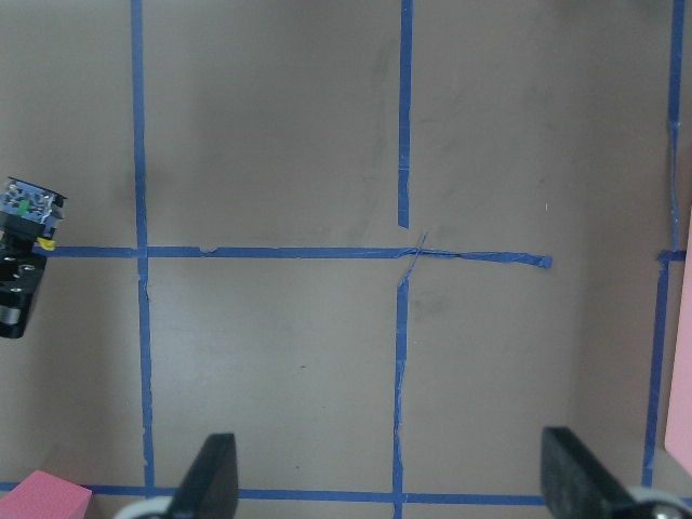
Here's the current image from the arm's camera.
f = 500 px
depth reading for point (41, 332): 48.1 centimeters
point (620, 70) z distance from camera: 43.4 centimeters
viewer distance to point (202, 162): 45.6 centimeters
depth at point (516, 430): 47.4 centimeters
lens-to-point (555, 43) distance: 43.3 centimeters
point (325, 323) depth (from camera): 47.0 centimeters
